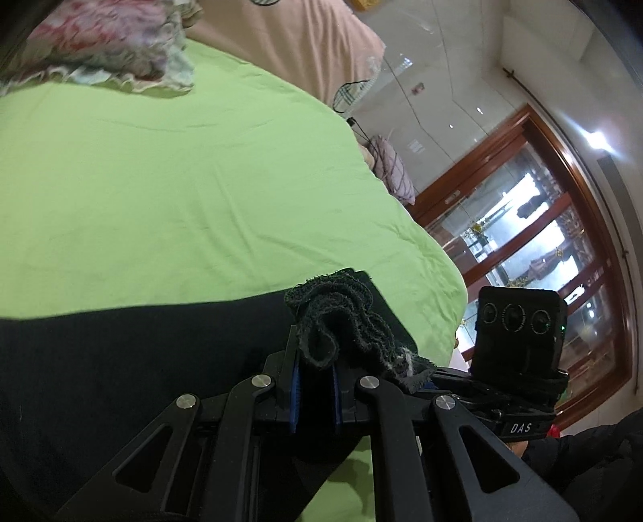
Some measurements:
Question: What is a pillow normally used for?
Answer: Resting the head on

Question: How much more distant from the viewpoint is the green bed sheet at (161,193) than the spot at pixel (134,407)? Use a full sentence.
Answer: The depth gap between the spot at pixel (134,407) and the farther green bed sheet at (161,193) is 8.6 cm.

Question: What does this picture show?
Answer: A black gripper pinches dark fabric above a bed in a tiled room with a wood-framed glass door.

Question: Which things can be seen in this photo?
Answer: A bed with a sheet, pillows, dark fabric, a black gripper, a black device with lenses, and a wood-framed glass door are visible.

